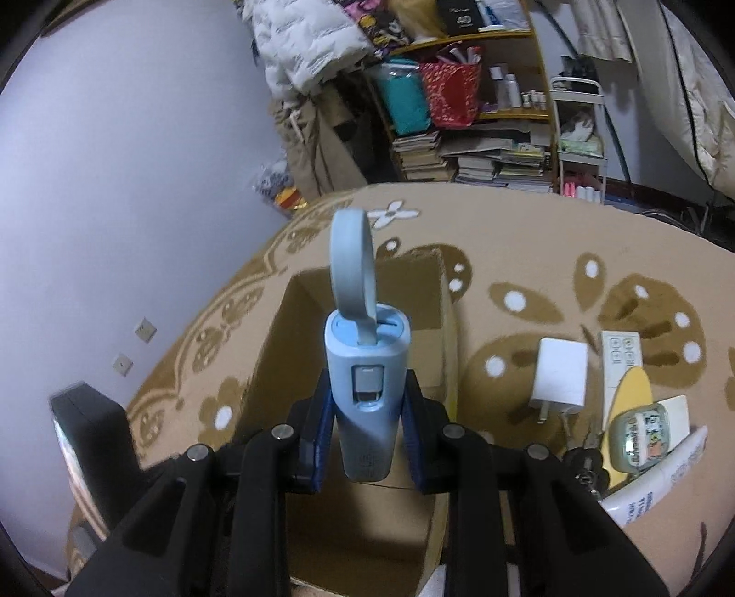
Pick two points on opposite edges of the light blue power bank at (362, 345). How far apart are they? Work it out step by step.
Real size ≈ 2.6 cm
Edge pixels: (325, 343), (408, 348)
Size in pixels = sqrt((408 - 325)^2 + (348 - 343)^2) = 83 px
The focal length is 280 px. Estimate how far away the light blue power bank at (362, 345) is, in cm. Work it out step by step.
Distance = focal length * real size / size in pixels = 280 * 2.6 / 83 = 8.8 cm
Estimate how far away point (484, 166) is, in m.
0.953
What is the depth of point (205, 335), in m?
0.466
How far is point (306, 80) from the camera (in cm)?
66.6
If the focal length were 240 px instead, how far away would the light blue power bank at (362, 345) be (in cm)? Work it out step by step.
Distance = focal length * real size / size in pixels = 240 * 2.6 / 83 = 7.5 cm
